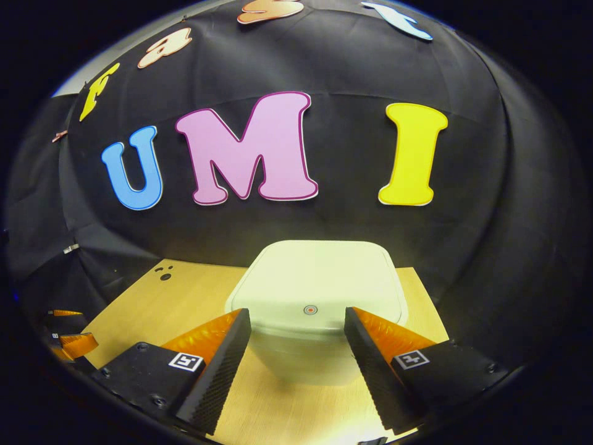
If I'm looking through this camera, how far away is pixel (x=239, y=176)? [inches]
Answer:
18.6 inches.
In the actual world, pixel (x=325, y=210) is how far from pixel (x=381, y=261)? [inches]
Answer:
10.3 inches.
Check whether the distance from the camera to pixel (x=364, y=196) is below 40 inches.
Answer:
Yes.
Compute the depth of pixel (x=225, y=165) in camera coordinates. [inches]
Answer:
18.1 inches.
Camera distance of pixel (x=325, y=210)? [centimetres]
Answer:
49.9 centimetres.
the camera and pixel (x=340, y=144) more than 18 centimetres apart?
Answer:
Yes.
